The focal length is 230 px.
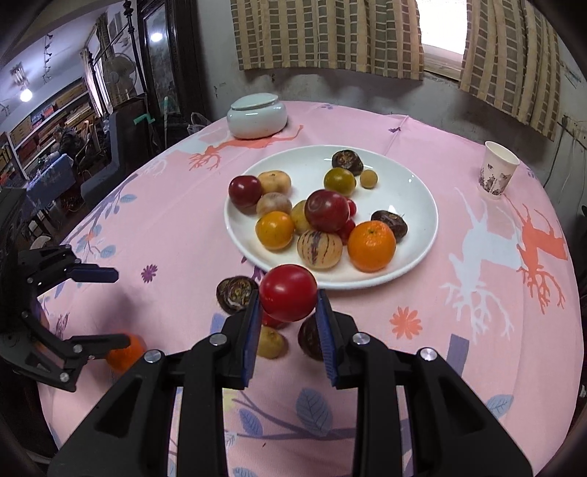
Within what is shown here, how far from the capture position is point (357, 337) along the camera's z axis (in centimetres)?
7.9

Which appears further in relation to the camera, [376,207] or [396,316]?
[376,207]

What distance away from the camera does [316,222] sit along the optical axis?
19.6 centimetres

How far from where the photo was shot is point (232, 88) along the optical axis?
1169 millimetres

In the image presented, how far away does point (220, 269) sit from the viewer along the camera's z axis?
0.240 m

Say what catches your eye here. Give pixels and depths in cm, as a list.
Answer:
- crowded plate [414,191]: 26.7 cm

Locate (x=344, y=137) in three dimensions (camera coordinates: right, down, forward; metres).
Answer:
(0.108, -0.206, 0.414)

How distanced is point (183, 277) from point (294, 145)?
0.318 meters

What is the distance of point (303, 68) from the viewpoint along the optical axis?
34.95 inches

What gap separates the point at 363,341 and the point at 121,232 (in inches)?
15.07

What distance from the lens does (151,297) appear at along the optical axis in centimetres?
22.2

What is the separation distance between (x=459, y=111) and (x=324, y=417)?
1.089m

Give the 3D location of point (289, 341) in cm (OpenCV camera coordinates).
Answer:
(-0.1, 8.9, 18.3)

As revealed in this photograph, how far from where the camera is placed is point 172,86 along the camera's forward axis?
1087mm

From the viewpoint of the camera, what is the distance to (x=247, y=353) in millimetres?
76

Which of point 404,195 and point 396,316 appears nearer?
point 396,316

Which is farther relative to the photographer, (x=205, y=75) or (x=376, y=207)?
(x=205, y=75)

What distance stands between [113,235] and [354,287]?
37.3 cm
